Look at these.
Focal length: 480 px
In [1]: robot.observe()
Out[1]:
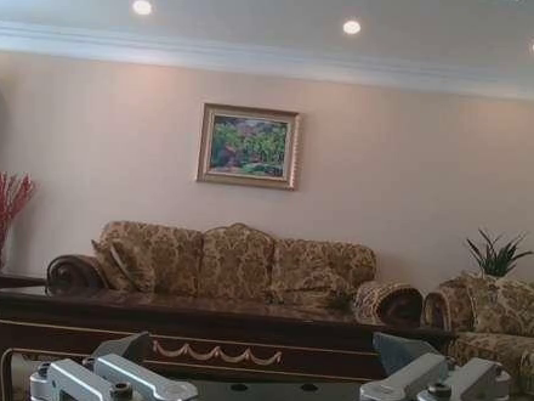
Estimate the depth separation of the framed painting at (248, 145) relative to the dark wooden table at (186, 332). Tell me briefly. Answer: Around 2.20 metres deeper.
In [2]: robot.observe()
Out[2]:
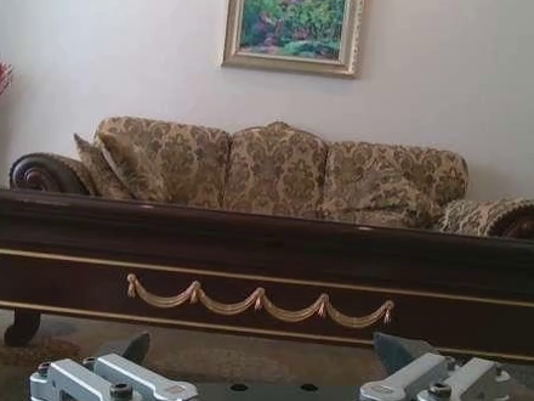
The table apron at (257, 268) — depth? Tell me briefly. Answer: The depth is 0.78 metres.
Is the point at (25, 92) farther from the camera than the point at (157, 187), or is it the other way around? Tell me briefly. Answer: My answer is the point at (25, 92).
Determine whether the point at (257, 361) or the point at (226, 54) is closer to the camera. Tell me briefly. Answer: It's the point at (257, 361).
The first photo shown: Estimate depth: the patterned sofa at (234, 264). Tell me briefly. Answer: I'd say 3.35 metres.
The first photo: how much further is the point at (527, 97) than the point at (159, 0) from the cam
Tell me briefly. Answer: The point at (527, 97) is farther by 0.73 metres.
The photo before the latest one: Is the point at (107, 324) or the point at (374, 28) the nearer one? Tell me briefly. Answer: The point at (107, 324) sits closer.
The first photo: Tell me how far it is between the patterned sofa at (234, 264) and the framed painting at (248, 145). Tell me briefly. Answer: About 1.00 metres, straight-line.
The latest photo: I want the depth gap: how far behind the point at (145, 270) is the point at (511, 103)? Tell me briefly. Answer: Depth difference is 2.08 metres.
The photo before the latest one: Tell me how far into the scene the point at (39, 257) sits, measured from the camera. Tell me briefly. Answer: Looks like 3.53 metres.
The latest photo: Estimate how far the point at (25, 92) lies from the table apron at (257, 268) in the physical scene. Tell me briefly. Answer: 2.58 metres or so.
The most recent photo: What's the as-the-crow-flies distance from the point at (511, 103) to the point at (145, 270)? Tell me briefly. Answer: About 2.71 metres apart.
